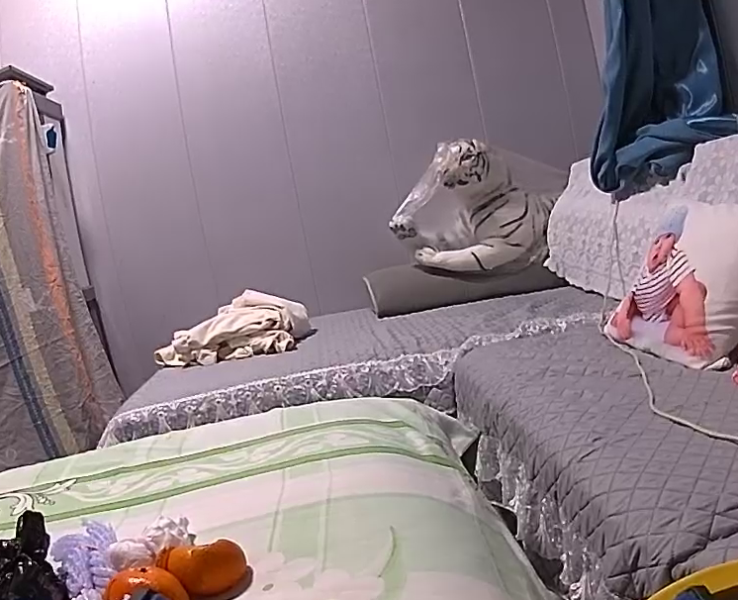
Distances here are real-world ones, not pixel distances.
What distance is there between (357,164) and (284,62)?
0.536m

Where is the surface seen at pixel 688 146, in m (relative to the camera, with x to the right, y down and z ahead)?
(0.887, -0.478, 1.536)

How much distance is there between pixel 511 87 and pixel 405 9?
562mm

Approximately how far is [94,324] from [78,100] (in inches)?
37.89

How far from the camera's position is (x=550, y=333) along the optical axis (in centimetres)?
149.6

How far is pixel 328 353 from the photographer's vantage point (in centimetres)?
172.6

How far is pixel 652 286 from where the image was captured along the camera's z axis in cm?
122.7

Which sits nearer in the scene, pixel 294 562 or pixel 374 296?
pixel 294 562

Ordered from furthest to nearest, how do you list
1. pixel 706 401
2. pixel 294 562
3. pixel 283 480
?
pixel 706 401, pixel 283 480, pixel 294 562

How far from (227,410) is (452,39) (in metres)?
1.800

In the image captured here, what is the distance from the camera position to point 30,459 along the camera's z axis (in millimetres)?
1889

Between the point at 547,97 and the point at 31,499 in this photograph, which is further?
the point at 547,97

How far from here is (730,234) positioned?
1.096 meters

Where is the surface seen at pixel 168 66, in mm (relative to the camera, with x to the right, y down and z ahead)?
(-836, -997, 2322)

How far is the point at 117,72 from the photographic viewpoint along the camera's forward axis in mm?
2305

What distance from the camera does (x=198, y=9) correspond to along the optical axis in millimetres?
2308

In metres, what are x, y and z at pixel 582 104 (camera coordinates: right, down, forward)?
(0.905, -0.895, 2.480)

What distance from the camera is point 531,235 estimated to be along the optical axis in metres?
2.267

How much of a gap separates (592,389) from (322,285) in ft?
5.142

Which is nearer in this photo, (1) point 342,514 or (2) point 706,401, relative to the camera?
(1) point 342,514

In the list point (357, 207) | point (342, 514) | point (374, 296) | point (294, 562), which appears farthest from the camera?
point (357, 207)

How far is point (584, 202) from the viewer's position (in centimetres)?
206.4

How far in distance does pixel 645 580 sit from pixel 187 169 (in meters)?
2.257
